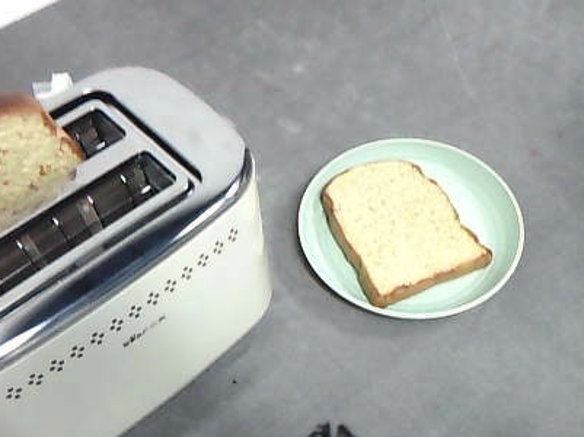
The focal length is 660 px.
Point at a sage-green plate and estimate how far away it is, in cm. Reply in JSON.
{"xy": [490, 195], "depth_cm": 63.7}
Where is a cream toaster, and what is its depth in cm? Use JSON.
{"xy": [102, 328], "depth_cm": 39.4}
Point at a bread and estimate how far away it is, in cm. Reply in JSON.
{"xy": [404, 226], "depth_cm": 59.5}
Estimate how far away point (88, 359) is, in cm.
40.3
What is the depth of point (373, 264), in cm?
57.5
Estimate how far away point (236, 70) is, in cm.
73.3
